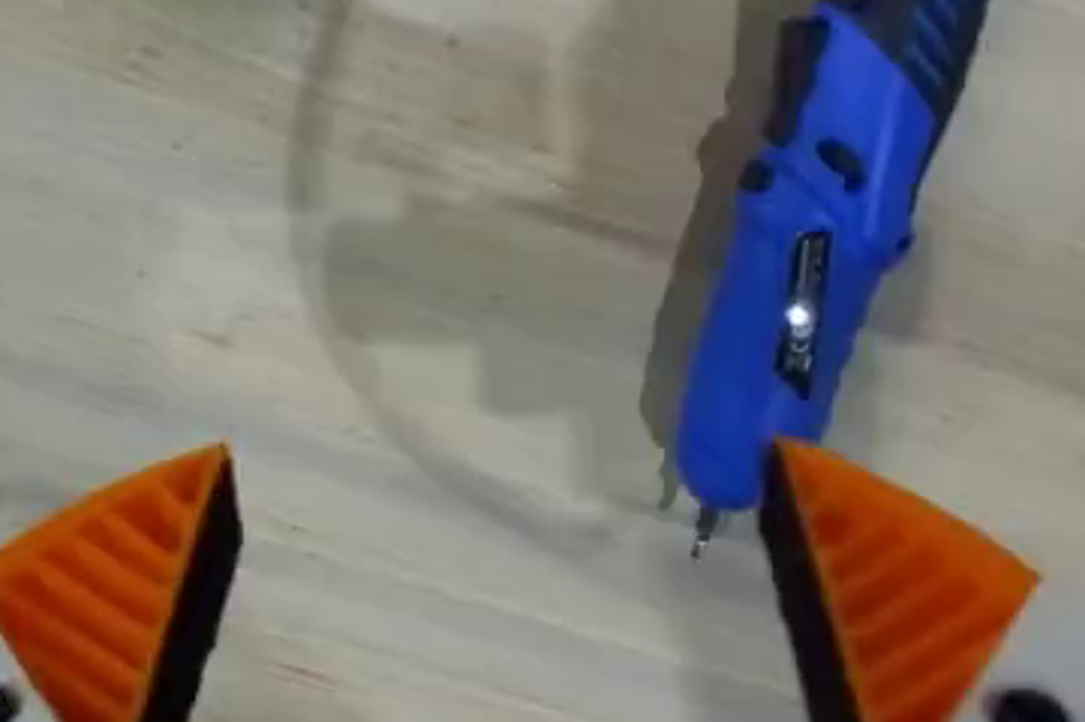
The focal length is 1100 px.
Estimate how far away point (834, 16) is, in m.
0.301
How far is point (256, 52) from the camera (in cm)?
34.0
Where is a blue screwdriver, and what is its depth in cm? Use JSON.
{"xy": [870, 64], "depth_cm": 30.0}
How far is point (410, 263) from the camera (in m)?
0.365
